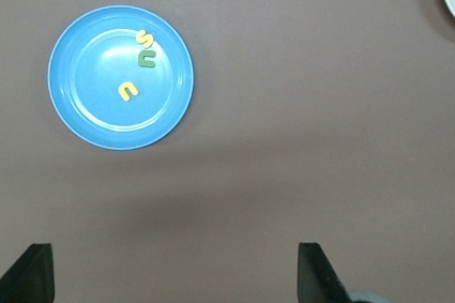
Query: up/down in my cam frame to face the blue plate at (x=120, y=84)
Result: up
Query: gripper to the blue plate at (x=120, y=84): go left or go right?
Result: left
Query: how far forward along the gripper's pointing direction is the blue plate at (x=120, y=84) relative to the finger tips
Result: approx. 42.5 cm
